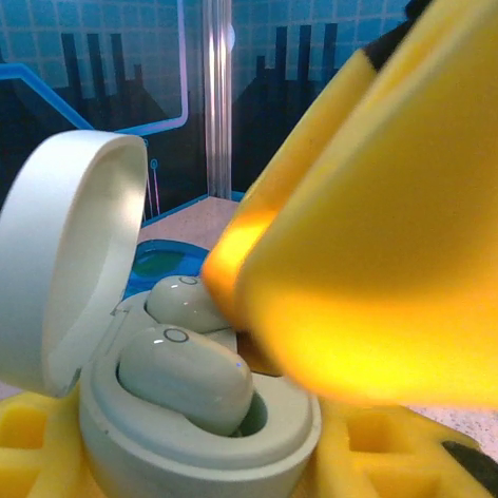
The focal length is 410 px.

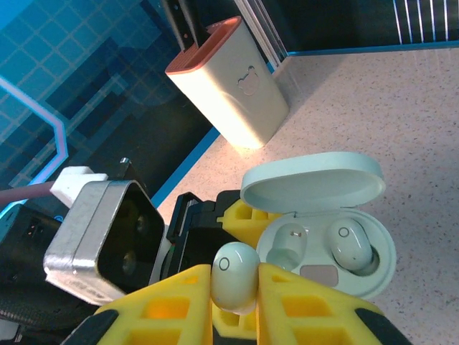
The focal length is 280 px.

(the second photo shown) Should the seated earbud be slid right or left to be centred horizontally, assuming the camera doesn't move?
left

